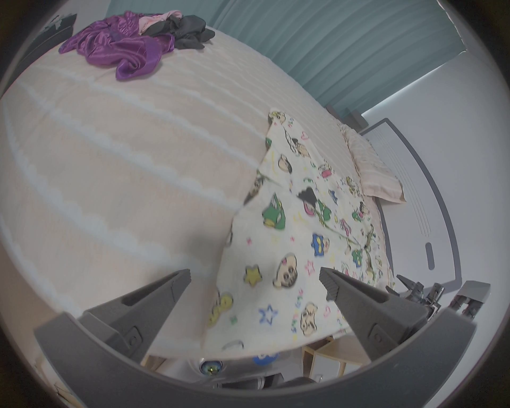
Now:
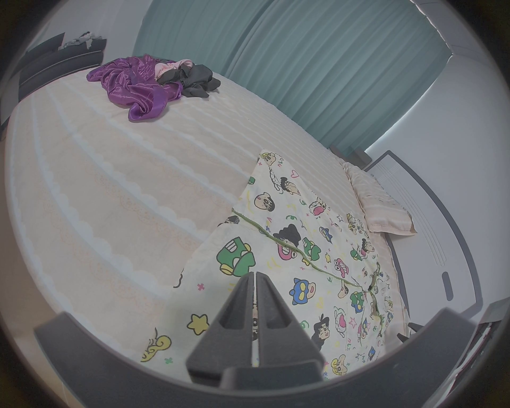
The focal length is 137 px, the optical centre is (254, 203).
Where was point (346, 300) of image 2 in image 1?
[349, 256]
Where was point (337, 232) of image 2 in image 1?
[342, 195]
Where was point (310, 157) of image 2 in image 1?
[311, 117]
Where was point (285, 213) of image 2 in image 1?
[302, 176]
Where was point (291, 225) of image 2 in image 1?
[308, 187]
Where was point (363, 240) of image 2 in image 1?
[361, 203]
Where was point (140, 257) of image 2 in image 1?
[174, 240]
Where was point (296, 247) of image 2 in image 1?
[314, 208]
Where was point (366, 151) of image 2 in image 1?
[362, 115]
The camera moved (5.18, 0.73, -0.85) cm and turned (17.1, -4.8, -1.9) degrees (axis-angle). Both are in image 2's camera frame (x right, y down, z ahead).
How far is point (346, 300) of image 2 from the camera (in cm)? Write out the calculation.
In image 1: (349, 256)
Lens distortion: too large to triangulate
Depth by eye ≈ 20.6 cm
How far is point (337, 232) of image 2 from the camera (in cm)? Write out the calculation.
In image 1: (342, 195)
Lens distortion: too large to triangulate
Depth by eye ≈ 29.8 cm
